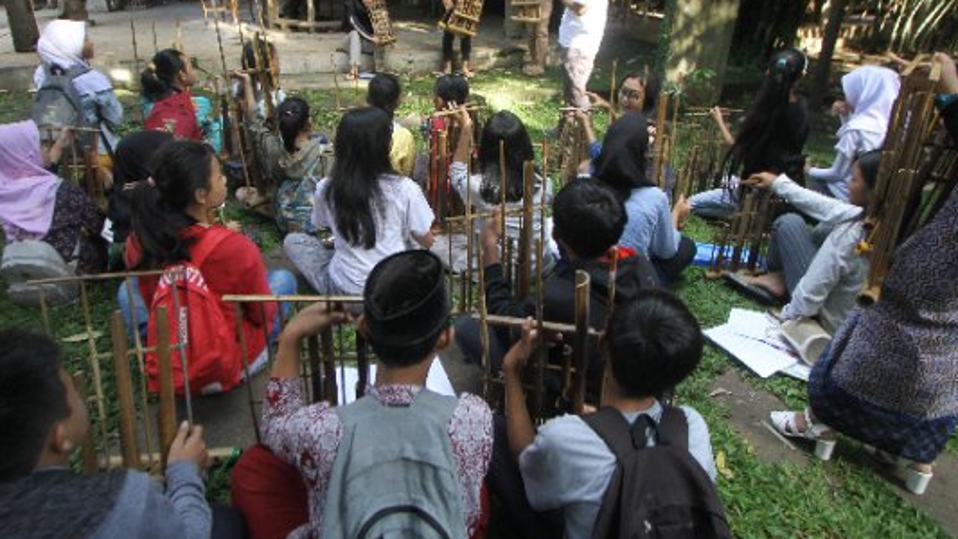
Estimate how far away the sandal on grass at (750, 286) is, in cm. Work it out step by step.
Edge pixels: (724, 273), (783, 302)
Actual span ≈ 38.0 cm
Span in pixels = √((783 − 724)² + (302 − 273)²) = 66 px
Focal length ≈ 630 px
Depth = focal length × actual span ÷ span in pixels = 630 × 38.0 ÷ 66 = 362.7 cm
